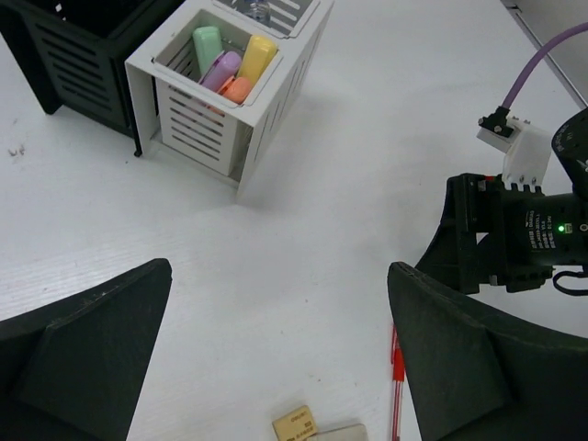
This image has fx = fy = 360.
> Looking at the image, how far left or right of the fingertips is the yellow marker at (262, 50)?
Left by 1.9cm
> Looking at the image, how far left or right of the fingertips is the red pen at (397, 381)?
Right by 10.7cm
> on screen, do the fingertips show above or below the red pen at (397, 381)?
Above
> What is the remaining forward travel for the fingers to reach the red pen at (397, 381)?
2.0cm
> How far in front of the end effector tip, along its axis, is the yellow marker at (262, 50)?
21.2cm
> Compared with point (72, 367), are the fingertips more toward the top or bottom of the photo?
Top
